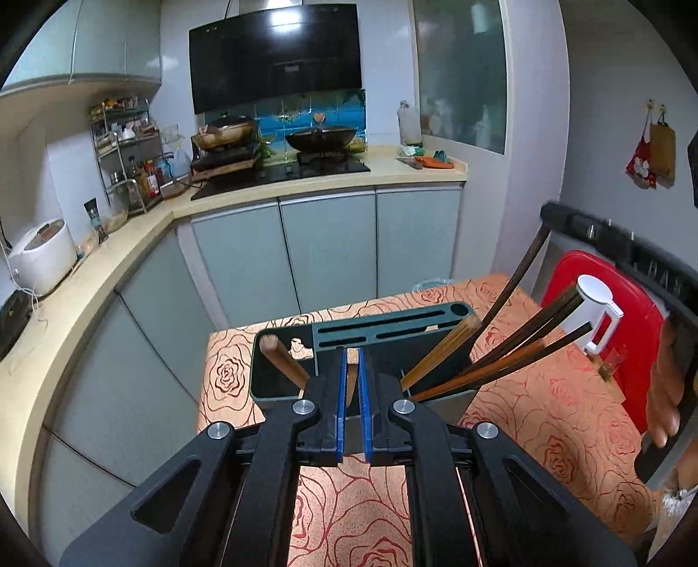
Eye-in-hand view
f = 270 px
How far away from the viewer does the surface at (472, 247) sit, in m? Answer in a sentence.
From where the picture was taken, the surface at (472, 247) is about 1.043 m away.
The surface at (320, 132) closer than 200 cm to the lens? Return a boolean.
true
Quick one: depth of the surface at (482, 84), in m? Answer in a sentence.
Seen from the camera, the surface at (482, 84) lies at a depth of 0.670 m.
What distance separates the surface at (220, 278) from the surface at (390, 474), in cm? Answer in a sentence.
The estimated distance from the surface at (390, 474) to the surface at (220, 278) is 104.8 cm.
